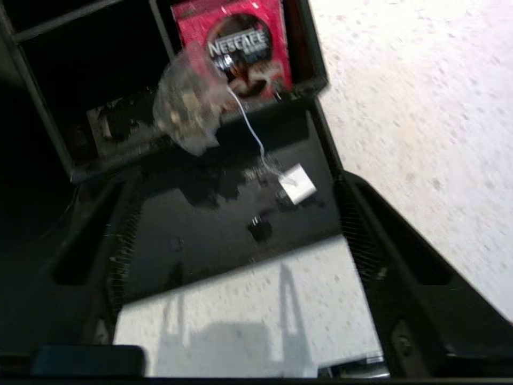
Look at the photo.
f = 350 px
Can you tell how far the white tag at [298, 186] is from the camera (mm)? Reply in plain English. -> The white tag at [298, 186] lies at roughly 255 millimetres from the camera.
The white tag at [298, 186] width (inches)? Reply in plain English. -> For the white tag at [298, 186], the width is 0.8 inches.
